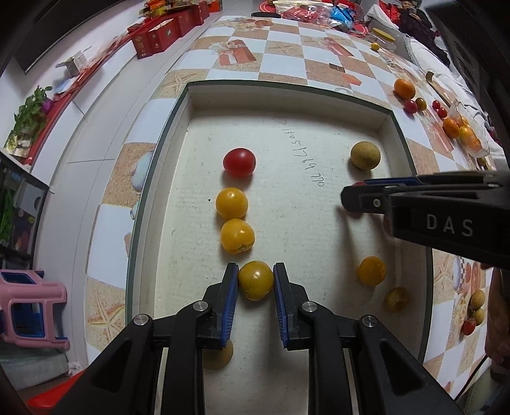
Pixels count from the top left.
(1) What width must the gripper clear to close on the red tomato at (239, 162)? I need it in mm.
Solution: I'd put it at 24 millimeters.
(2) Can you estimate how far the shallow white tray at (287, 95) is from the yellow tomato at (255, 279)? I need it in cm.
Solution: Around 15.9 centimeters.
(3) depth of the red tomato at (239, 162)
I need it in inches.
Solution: Somewhere near 5.2 inches.
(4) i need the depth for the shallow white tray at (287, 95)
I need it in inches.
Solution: It's 6.1 inches away.
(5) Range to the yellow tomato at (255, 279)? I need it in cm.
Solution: Close to 10.8 centimeters.
